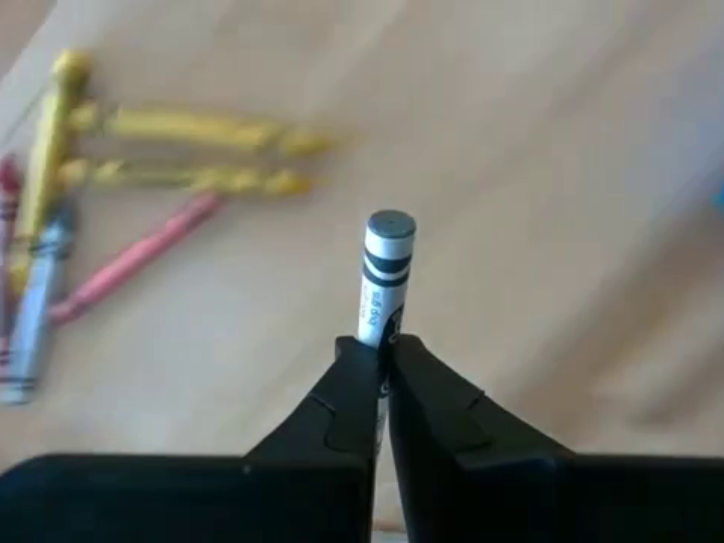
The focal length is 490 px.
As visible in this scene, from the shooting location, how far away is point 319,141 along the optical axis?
183 millimetres

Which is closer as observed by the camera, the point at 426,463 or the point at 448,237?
the point at 426,463

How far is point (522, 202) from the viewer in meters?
0.199

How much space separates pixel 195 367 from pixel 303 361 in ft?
0.153

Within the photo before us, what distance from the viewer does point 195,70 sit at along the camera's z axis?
0.171 m

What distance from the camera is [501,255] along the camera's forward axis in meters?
0.205

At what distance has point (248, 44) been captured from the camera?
0.171 meters

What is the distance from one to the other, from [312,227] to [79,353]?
0.112m

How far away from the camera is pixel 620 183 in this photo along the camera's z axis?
20.1 cm

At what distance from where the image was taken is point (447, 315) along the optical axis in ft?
0.691

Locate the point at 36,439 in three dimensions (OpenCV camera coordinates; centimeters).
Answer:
(-14.5, 7.5, 20.8)

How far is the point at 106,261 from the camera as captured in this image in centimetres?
18.8

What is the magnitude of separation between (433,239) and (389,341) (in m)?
0.107

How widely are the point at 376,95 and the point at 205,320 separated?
4.40 inches

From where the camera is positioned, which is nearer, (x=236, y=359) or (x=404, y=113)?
(x=404, y=113)

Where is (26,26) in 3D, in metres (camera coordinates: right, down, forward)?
(-0.115, -0.084, 0.161)

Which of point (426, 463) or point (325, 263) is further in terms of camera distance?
point (325, 263)

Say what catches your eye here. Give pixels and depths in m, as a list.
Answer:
- grey crayon [385,279]: 0.090 m
